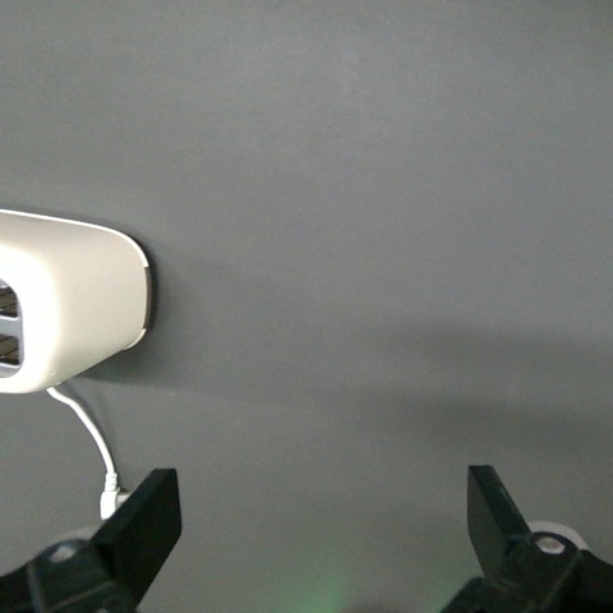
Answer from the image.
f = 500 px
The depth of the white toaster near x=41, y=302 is 38.7 centimetres.
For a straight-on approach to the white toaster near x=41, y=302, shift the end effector 23.8 centimetres left and 5.0 centimetres up.
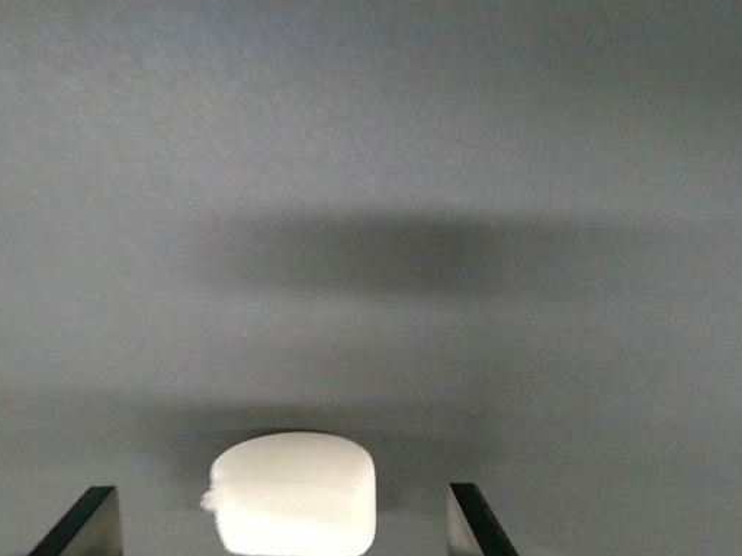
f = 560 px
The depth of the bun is 20.6 centimetres.
